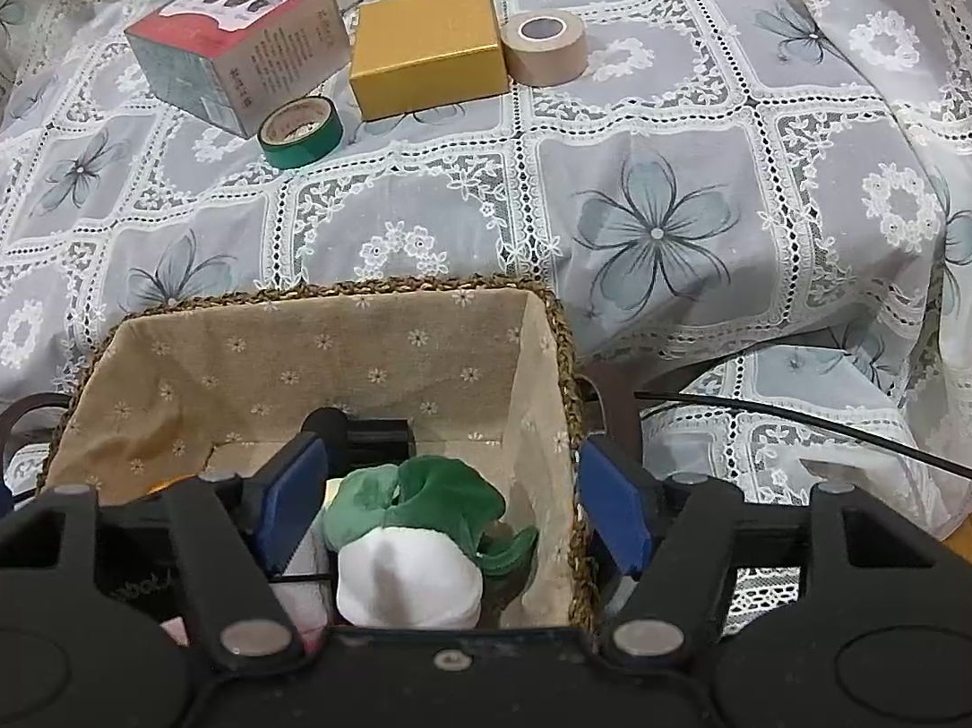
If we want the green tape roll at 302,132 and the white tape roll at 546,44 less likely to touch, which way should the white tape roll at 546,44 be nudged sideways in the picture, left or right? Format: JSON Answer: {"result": "right"}
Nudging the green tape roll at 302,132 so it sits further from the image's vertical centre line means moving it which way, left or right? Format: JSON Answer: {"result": "left"}
